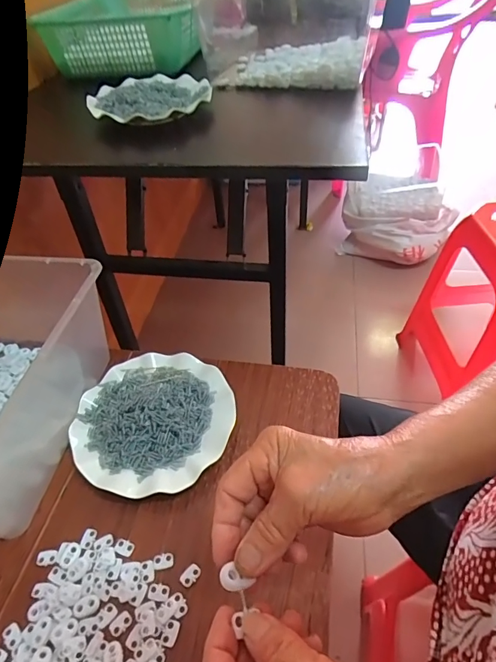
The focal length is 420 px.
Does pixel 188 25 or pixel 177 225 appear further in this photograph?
pixel 177 225

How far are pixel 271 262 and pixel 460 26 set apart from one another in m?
1.50

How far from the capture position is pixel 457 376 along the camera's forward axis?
0.96m

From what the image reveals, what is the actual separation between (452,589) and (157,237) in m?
1.52

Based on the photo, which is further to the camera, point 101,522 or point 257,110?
point 257,110

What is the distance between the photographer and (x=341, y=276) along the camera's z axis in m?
1.92

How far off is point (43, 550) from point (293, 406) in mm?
304

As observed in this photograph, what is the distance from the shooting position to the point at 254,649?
215mm

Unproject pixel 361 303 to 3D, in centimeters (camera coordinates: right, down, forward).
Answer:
(41.4, -9.9, 154.1)

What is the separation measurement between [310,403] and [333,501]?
0.30 meters

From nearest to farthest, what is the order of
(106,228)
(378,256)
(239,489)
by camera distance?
(239,489)
(106,228)
(378,256)

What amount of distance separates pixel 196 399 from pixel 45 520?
19.9cm

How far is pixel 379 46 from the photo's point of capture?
1428 millimetres

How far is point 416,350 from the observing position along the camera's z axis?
1.32 metres

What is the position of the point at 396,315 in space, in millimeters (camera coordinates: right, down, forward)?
(542, -58, 1540)

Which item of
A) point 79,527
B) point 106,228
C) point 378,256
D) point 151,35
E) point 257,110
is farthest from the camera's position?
point 378,256

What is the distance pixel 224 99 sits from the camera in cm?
71.4

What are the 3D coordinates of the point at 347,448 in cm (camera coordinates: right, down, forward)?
(5.9, 6.9, 24.8)

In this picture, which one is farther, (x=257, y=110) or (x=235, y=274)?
(x=235, y=274)

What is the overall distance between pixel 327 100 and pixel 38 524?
692 millimetres

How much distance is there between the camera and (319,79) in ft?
2.18

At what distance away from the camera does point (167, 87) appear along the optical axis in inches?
26.92

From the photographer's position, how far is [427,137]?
2.29 m
